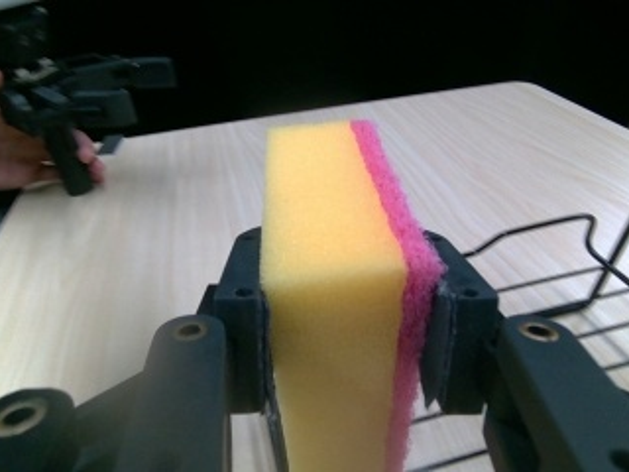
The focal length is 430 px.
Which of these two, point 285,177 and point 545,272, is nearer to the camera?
point 285,177

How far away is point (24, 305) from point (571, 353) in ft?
1.030

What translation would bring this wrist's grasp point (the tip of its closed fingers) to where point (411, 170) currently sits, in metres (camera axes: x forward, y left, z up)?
(0.278, -0.083, 0.066)

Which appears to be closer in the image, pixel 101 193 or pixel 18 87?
pixel 18 87

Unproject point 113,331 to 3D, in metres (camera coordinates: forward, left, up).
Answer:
(0.255, 0.123, -0.058)

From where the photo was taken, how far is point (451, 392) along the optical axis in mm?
76

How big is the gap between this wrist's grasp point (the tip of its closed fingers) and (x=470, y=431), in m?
0.138

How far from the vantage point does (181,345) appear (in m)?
0.064

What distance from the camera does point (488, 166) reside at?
390 mm

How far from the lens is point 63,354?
0.796 ft

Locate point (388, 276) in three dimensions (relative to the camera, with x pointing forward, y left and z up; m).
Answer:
(0.061, -0.010, -0.006)

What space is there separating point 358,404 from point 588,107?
1.257 meters

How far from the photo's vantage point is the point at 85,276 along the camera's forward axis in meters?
0.296

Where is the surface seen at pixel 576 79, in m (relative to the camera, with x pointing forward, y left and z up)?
(1.015, -0.614, 0.367)

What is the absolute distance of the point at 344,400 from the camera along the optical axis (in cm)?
7.6

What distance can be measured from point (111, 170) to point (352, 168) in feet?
1.308

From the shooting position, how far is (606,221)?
318 mm

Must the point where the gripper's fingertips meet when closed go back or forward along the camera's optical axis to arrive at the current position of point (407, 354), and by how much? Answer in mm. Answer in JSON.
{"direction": "back", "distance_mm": 41}

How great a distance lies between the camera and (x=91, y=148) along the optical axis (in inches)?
14.45

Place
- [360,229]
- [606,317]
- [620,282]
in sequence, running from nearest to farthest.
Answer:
[360,229] < [606,317] < [620,282]

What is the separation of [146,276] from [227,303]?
0.805 feet

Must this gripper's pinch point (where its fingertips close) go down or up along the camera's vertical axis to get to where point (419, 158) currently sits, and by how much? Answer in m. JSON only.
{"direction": "up", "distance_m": 0.080}

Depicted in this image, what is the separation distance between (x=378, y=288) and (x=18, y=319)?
289 millimetres

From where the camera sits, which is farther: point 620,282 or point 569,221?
point 569,221

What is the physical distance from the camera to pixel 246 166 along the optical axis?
41.3cm

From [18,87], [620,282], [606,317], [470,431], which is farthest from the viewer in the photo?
[18,87]

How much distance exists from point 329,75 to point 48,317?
0.723 meters
